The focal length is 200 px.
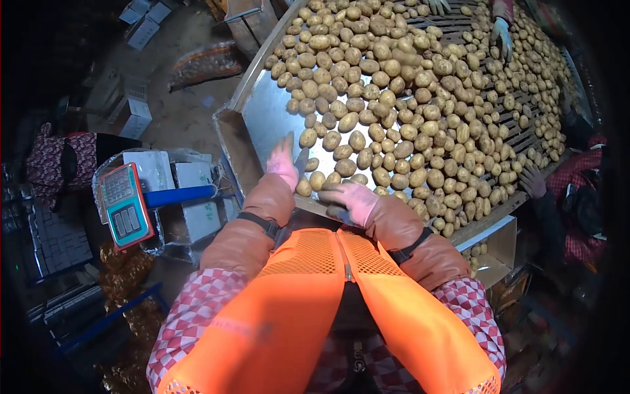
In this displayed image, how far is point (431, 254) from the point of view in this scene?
0.31m

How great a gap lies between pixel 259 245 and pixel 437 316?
0.32 meters

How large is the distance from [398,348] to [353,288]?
0.10m

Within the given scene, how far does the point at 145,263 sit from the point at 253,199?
1.82m

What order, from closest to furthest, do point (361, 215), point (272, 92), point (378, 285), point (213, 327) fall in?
point (213, 327), point (378, 285), point (361, 215), point (272, 92)

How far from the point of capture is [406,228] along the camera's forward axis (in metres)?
0.35

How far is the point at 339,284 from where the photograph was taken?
0.732 ft

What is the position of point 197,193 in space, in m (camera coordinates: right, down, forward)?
(-0.570, 0.019, 0.932)

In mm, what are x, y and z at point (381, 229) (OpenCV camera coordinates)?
(147, 79, 381)

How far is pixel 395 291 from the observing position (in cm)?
20.7

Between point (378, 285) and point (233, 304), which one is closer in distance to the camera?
point (233, 304)

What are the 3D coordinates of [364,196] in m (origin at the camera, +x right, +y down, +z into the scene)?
(0.121, 0.012, 0.421)

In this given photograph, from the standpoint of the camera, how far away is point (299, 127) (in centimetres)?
56.0

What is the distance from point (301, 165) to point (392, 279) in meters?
0.34

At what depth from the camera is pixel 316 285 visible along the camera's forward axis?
0.22m

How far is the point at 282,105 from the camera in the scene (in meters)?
0.56

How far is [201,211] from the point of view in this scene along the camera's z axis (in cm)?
94.5

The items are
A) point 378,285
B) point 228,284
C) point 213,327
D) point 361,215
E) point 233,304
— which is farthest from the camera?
point 361,215

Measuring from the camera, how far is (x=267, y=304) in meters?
0.19

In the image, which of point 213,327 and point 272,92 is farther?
point 272,92

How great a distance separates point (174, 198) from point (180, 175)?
0.396 feet

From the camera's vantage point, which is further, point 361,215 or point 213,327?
point 361,215

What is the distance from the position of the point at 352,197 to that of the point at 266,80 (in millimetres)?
436
